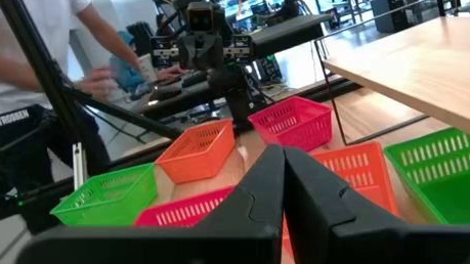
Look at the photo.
sideways offset the red basket located at [181, 213] vs gripper
In meters, please.
For the red basket located at [181, 213]: 0.103 m left.

The orange basket located at [356, 162] is on the left or the right of the end effector?
Looks like right.

Determine, in the wrist camera frame, whether the TCP must shift up or down to point straight at the red basket located at [181, 213].
Down, in its own frame.

Up or down from the gripper's aim in the wrist cam: how far to the orange basket located at [356, 162] in meters?
Approximately 0.149 m down.

